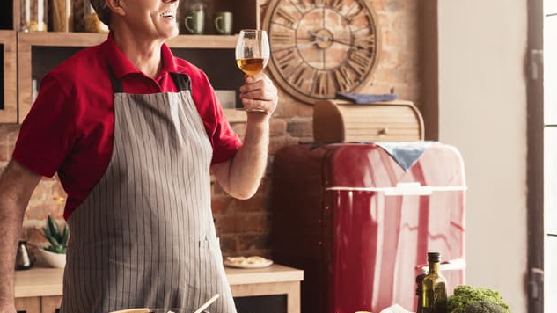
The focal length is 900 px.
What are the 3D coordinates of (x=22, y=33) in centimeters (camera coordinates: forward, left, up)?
(397, 114, 54)

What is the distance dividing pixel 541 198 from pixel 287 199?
1.52m

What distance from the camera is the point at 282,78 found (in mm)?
4729

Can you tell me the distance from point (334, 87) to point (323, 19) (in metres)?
0.37

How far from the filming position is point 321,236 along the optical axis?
166 inches

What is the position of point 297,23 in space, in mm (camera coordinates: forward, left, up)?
(4788, -103, 709)

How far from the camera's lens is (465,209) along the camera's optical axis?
16.3 ft

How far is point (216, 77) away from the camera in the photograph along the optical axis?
4544mm

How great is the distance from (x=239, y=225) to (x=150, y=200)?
2.36m

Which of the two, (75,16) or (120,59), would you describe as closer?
(120,59)

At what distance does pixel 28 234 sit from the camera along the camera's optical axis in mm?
4340

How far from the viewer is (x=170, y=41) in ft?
13.9

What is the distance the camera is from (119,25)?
249cm

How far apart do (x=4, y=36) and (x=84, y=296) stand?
195cm

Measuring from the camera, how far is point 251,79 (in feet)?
7.28

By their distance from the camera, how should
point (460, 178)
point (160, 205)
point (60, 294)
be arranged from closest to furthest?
point (160, 205)
point (60, 294)
point (460, 178)

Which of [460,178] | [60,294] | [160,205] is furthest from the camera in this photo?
[460,178]

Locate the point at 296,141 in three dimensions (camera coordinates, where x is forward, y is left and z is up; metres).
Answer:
(4.78, -0.09, 0.08)

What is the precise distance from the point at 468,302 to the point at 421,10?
318 cm

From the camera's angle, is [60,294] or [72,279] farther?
[60,294]

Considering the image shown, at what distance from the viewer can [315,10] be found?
15.8 ft

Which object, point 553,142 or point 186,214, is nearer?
point 186,214

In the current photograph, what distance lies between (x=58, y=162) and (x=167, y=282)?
42 centimetres
